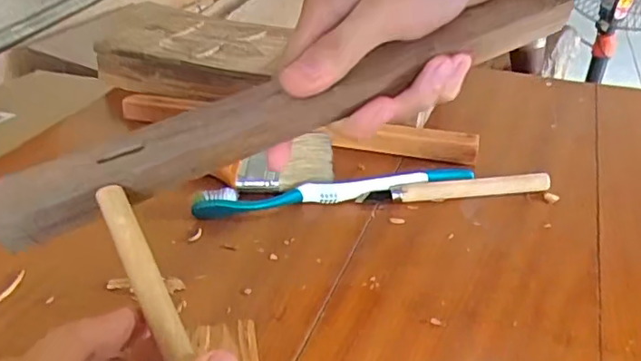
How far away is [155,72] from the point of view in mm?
502

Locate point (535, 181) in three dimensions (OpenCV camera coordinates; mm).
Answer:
(144, 1, 378)

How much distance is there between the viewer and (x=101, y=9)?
113.5cm

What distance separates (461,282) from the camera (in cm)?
31.2

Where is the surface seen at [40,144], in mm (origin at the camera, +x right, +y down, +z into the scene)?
(-224, -29, 435)

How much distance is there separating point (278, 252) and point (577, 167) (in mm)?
231

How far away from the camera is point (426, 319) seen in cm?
29.0

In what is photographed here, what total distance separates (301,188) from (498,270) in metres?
0.13

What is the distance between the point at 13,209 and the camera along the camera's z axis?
225 millimetres

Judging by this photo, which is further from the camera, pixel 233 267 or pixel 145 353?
pixel 233 267

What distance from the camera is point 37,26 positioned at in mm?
1001

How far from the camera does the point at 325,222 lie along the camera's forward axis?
14.20 inches

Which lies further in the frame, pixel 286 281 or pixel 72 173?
pixel 286 281

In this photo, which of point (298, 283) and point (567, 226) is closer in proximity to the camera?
point (298, 283)

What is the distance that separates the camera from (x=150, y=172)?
9.59 inches

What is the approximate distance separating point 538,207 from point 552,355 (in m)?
0.12

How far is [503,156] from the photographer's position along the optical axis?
0.41 metres

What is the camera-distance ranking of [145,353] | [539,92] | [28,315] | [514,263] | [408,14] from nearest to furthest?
[145,353], [408,14], [28,315], [514,263], [539,92]

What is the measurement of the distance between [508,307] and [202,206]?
19.1 cm

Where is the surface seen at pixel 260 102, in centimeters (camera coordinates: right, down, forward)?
(-2.8, -3.6, 25.7)

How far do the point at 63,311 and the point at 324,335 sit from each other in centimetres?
14.1

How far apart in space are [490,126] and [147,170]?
0.971 feet

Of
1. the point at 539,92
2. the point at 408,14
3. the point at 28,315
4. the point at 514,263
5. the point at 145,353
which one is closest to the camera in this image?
the point at 145,353
